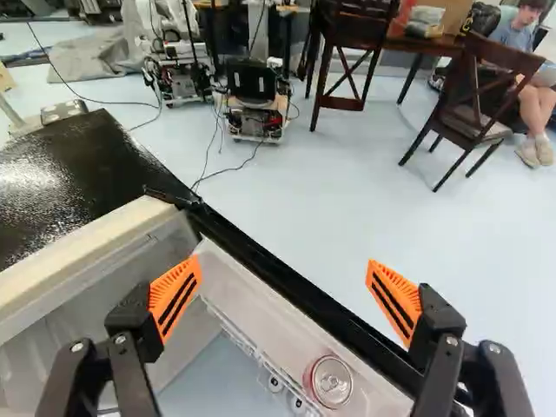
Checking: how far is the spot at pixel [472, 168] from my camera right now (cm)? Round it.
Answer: 165 centimetres
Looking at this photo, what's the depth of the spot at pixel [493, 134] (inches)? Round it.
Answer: 51 inches
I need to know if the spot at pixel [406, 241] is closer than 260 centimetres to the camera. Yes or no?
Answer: Yes
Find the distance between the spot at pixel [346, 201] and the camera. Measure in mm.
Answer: 1443 millimetres
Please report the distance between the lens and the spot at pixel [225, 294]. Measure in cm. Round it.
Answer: 40 centimetres
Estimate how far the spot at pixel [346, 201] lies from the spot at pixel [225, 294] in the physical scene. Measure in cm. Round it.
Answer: 120 centimetres
